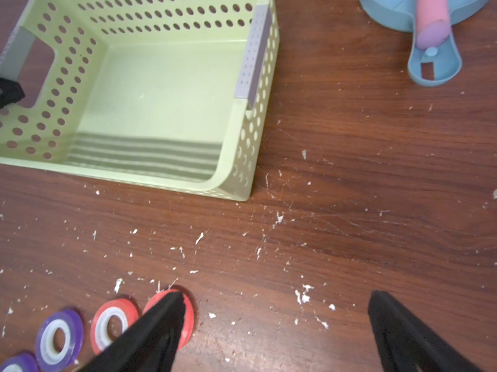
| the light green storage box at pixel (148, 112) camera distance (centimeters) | 29 |
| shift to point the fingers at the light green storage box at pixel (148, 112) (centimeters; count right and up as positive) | [-17, 4] |
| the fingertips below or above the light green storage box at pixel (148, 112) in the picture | below |
